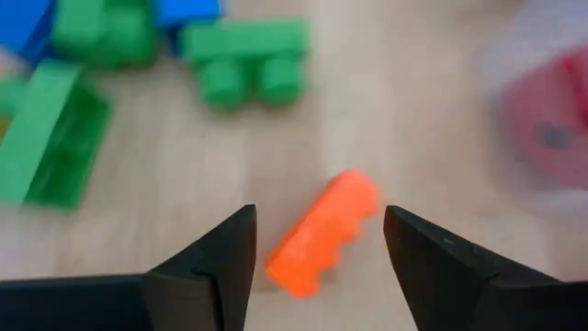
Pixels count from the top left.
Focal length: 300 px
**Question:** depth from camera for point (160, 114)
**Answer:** About 0.158 m from the camera.

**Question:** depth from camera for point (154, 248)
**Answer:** About 0.145 m from the camera.

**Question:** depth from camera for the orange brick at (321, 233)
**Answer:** About 0.122 m from the camera.

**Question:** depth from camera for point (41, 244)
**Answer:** About 0.138 m from the camera.

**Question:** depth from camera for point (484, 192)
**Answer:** About 0.177 m from the camera.

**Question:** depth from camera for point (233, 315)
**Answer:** About 0.076 m from the camera.

